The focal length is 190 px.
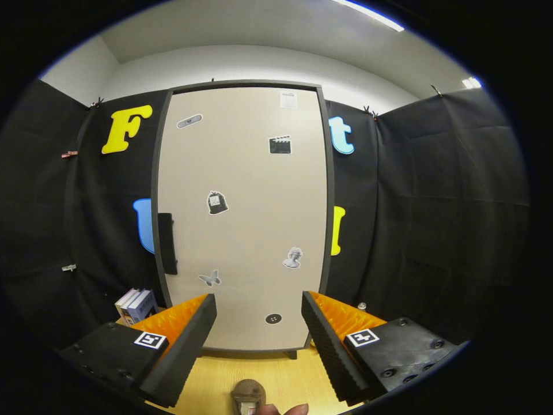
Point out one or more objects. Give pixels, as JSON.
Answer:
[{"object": "cabinet door", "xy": [243, 218]}]

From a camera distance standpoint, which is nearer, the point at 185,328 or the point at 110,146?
the point at 185,328

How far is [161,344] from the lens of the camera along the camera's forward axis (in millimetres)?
51

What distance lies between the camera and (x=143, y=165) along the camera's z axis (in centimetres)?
70.6

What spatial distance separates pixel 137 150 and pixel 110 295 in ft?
3.10

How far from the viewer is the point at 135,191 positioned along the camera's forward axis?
0.71m

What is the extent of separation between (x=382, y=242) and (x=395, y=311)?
43.5 cm

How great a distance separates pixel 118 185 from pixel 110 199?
0.10 m

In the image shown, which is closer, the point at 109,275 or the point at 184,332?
the point at 184,332

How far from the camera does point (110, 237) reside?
2.234 ft

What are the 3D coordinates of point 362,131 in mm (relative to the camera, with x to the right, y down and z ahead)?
(474, -475, 884)

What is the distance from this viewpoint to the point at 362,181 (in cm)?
89.5

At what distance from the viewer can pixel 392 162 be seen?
2.795 ft

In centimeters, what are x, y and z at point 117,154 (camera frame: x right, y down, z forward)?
(-80.1, -32.6, 67.4)

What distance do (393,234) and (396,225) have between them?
0.185 ft

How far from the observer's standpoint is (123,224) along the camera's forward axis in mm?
706

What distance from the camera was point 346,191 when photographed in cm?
88.5

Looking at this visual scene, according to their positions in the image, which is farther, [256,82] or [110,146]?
[110,146]
